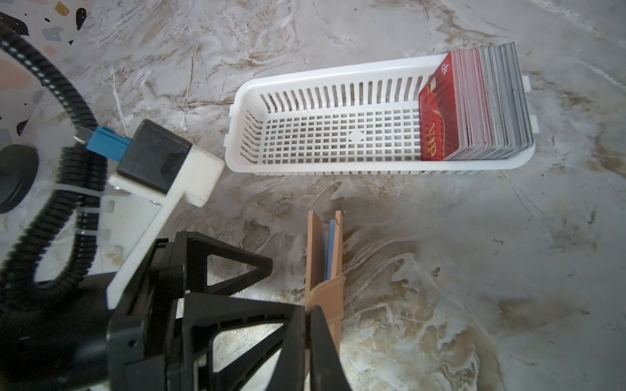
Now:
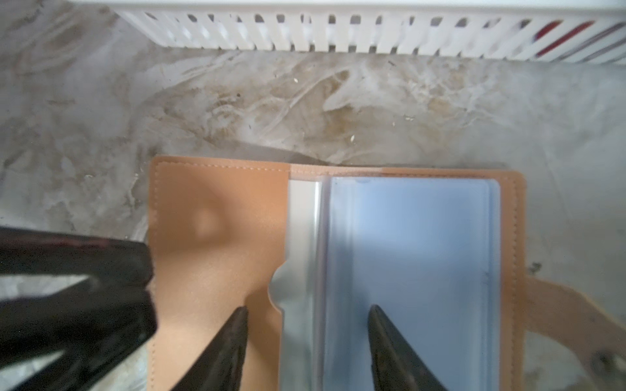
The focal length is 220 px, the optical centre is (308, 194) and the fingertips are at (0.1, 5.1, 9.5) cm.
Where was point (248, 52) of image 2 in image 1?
[295, 176]
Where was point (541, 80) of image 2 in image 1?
[428, 181]
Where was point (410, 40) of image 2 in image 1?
[366, 168]
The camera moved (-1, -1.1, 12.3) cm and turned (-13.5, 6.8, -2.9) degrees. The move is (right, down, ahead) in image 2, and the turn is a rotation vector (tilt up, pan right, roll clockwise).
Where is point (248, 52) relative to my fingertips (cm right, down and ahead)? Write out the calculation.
Same point in image 1: (295, 176)
Lens distortion: small, but non-square pixels can throw off triangulation
Depth ≈ 11.5 cm
Right of the camera ≈ -3.1 cm
Down from the camera ≈ -7.0 cm
From the fingertips = (right, down, depth) - fingertips = (-3.1, -7.0, 11.5) - (0.1, 5.1, 9.5) = (-3.2, -12.1, 2.0) cm
Between the fingers? no
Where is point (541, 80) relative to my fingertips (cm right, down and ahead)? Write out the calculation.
Same point in image 1: (428, 181)
Lens distortion: small
Without the rotation = (428, 181) rotated by (13.5, -6.8, 2.9) degrees = (402, 135)
Disparity in x = 402 - 541 = -139 px
Pixels from centre = 402 - 308 = 94 px
Depth = (focal length × move right - pixels from centre × move ahead) / disparity = (220 × (-1) - 94 × 12.3) / (-139) = (-220 - 1156.2) / (-139) = -1376.2 / (-139) = 9.9 cm
Right of the camera ≈ 10.6 cm
Down from the camera ≈ -4.8 cm
From the fingertips = (right, down, depth) - fingertips = (10.6, -4.8, 9.9) - (0.1, 5.1, 9.5) = (10.5, -9.9, 0.4) cm
Between the fingers? no
